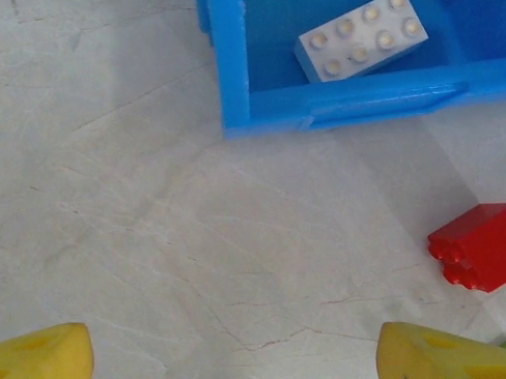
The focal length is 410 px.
### In a horizontally flipped copy of this photo, which side would the red lego located at (490, 244) be on compared with the white lego located at (357, 42), left or right?
Left

### Viewing this image upside down (turned, not mirrored), which side of the white lego located at (357, 42) is the red lego located at (490, 244) on, right or left?
Left

### If the robot collected items in top-down order as shown in the photo, which of the white lego located at (357, 42) or the red lego located at (490, 244) would be collected earlier?
The white lego

